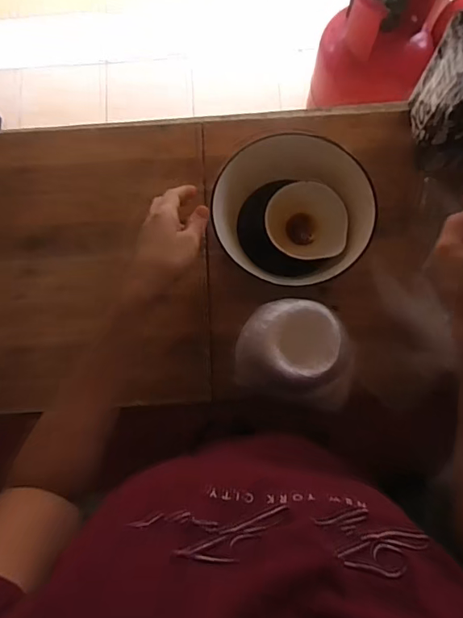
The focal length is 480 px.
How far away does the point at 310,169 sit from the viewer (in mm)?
596

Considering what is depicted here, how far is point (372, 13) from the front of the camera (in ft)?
3.505

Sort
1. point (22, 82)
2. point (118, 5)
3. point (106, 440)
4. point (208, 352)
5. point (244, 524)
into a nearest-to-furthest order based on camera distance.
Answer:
point (244, 524) → point (106, 440) → point (208, 352) → point (22, 82) → point (118, 5)

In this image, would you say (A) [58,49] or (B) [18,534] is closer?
(B) [18,534]

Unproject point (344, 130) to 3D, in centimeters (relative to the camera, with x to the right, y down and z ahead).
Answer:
(15.8, -25.1, 67.0)

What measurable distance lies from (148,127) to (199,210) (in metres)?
0.230

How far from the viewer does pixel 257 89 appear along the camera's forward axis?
1.578 metres

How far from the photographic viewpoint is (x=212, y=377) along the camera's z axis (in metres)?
0.619

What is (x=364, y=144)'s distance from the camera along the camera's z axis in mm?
665

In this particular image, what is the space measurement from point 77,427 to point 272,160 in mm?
384

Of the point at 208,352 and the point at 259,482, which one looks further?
the point at 208,352

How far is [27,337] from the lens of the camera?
25.55 inches

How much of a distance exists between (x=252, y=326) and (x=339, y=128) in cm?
33.0

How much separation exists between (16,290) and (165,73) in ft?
4.265

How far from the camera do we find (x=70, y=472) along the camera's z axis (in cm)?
42.7

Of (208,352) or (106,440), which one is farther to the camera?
(208,352)

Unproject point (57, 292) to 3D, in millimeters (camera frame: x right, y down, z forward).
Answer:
(-240, -23, 658)

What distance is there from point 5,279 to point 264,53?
1.373m

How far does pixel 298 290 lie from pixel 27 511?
413 mm

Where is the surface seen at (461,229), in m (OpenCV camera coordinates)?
(0.202, -0.070, 0.417)

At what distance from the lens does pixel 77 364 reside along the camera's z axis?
44.2 centimetres

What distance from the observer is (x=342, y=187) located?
0.587 meters

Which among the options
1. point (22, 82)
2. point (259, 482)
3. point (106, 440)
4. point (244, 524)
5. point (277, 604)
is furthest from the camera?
point (22, 82)
